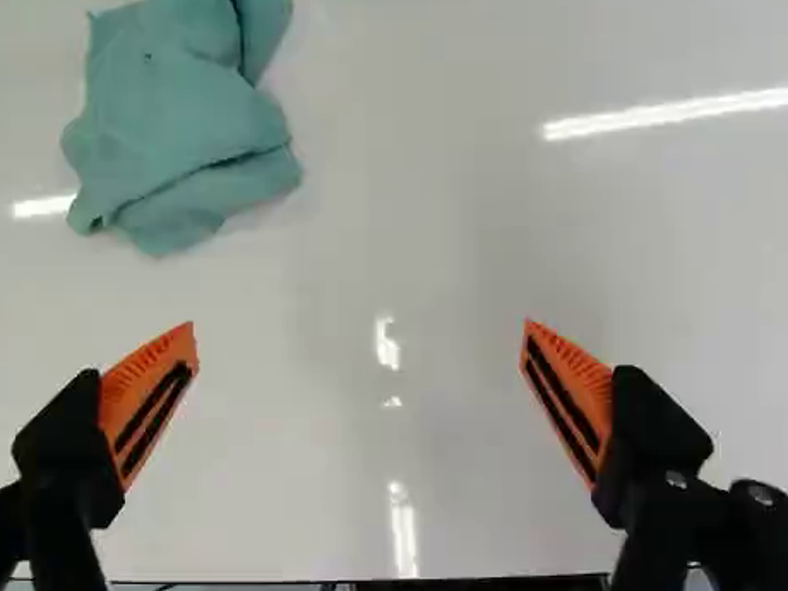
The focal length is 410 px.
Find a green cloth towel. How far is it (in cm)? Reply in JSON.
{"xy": [175, 144], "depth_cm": 30.0}
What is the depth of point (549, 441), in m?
0.263
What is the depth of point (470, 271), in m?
0.293
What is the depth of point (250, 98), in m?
0.311
